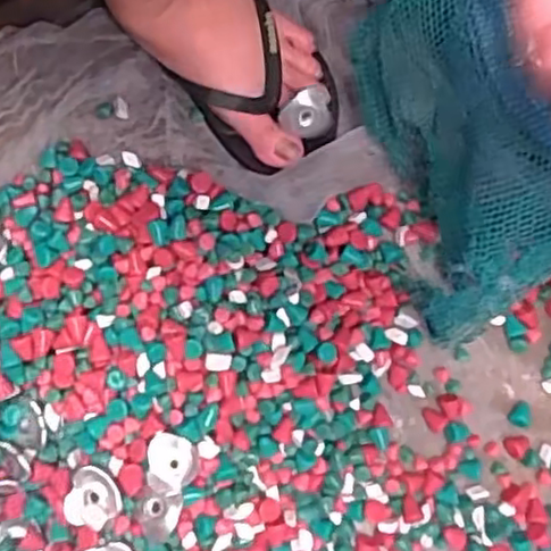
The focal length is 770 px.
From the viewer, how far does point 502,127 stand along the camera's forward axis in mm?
418

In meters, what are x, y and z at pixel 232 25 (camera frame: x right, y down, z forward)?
(-0.030, -0.172, 0.515)

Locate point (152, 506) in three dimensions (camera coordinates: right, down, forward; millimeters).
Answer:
(-78, 144, 501)

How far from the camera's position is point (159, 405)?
506mm

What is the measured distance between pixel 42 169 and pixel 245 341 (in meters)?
0.189

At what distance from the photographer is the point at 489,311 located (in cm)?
55.3

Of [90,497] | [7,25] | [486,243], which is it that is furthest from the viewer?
[7,25]

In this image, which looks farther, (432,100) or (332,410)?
(332,410)

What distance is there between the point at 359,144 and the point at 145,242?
161 mm

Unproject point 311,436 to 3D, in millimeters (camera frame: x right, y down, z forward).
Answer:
(23, 107, 535)

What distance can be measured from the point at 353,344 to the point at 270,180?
126 millimetres

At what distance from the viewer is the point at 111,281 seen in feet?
1.670

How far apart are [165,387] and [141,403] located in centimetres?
1.8

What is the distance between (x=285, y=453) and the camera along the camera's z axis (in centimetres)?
53.5

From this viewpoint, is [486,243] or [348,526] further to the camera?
[348,526]

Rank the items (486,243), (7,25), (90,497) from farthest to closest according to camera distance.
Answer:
(7,25) → (90,497) → (486,243)

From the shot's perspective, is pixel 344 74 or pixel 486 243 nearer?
pixel 486 243

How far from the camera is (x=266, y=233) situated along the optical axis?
53.2cm

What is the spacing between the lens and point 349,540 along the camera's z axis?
1.768ft

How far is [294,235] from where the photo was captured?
53.5cm

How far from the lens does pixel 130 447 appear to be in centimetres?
50.2

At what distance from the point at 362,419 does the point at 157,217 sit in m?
0.198

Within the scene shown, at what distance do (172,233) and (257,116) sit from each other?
0.101 m
